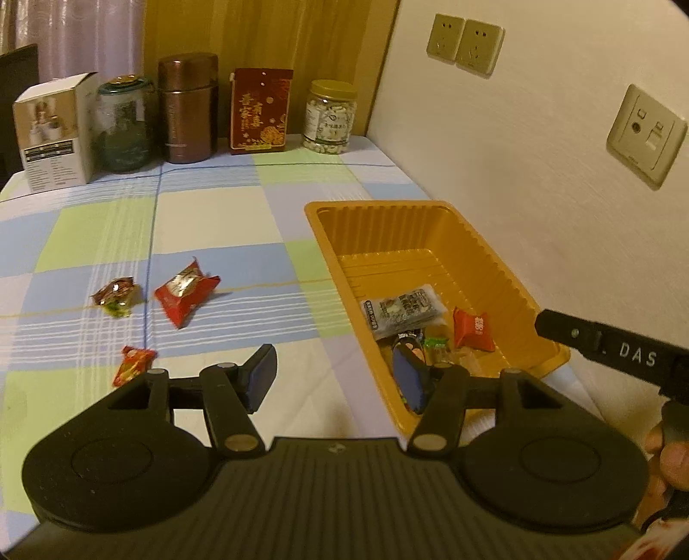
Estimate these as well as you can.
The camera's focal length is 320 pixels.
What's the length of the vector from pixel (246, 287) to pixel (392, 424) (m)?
0.207 meters
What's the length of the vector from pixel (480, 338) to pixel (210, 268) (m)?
0.315 meters
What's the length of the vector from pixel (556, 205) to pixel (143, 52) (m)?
0.717 meters
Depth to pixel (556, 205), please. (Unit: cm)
33.5 centimeters
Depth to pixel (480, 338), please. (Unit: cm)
32.3 centimeters
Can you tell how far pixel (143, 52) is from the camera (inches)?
16.2 inches
